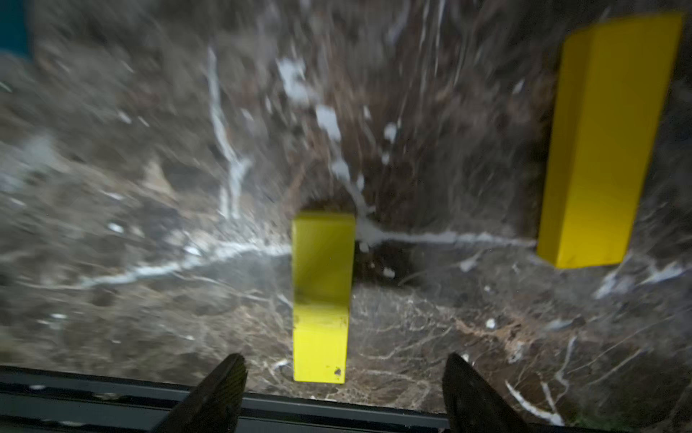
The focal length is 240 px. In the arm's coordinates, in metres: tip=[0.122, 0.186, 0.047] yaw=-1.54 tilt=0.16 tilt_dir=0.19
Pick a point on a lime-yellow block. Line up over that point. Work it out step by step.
Lime-yellow block: at (322, 295)
Going straight down, the gripper lands at: (345, 312)
Offset right in the picture ≈ -0.011 m
Offset up in the picture ≈ 0.009 m
Picture right, in the arm's axes = (cos(yaw), sin(yaw)) = (cos(-1.54), sin(-1.54)) = (0.031, -1.000)
Picture up, in the arm's axes = (-sin(yaw), cos(yaw)) = (1.000, 0.031)
Move = offset right × picture right + offset up × picture up = -0.011 × (0.031, -1.000) + 0.009 × (1.000, 0.031) = (0.009, 0.011) m
New position = tip + move = (0.122, 0.186) + (0.009, 0.011) = (0.131, 0.197) m
Distance to move = √(0.009² + 0.011²) = 0.014 m
Lined up already (within 0.02 m)? 0.014 < 0.02, so yes
